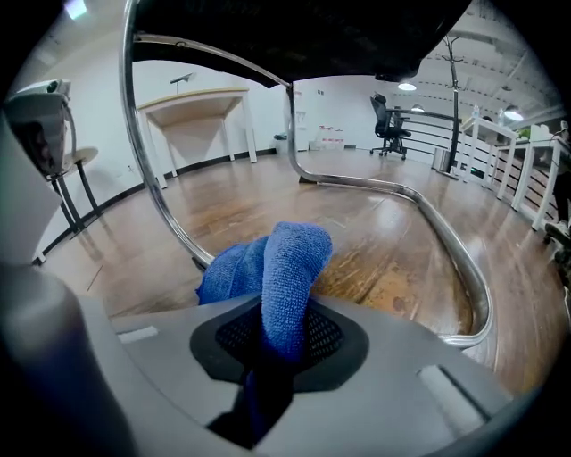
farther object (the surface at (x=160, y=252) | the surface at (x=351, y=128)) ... the surface at (x=351, y=128)
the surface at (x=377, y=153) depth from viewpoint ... 205 cm
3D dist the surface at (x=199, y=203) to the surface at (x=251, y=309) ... 50 cm
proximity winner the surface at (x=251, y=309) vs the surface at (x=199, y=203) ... the surface at (x=251, y=309)
